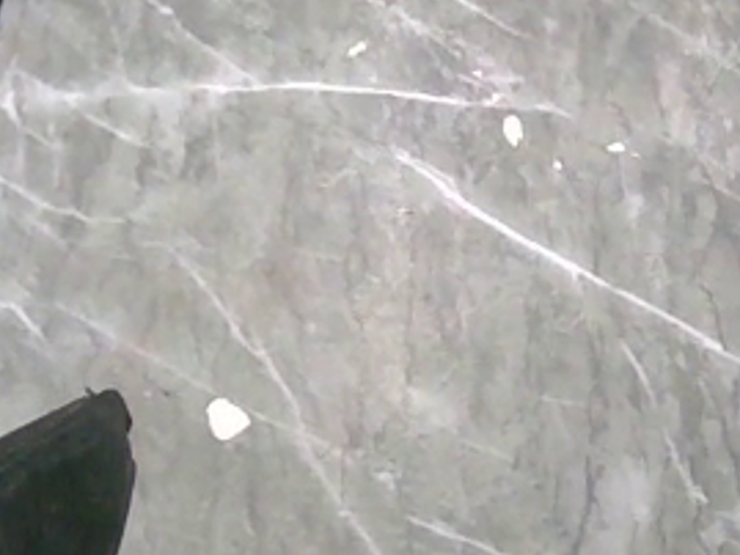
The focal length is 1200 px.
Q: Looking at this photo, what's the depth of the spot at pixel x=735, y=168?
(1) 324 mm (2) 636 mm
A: (1)
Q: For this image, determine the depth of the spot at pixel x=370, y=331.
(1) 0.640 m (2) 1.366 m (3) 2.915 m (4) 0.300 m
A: (4)
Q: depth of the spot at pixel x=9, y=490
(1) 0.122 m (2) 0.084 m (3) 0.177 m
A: (1)
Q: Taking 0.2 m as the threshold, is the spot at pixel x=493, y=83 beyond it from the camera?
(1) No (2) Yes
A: (2)
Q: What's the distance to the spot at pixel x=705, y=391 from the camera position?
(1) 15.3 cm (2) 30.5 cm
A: (2)
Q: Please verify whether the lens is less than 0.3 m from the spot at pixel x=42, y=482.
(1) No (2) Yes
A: (2)
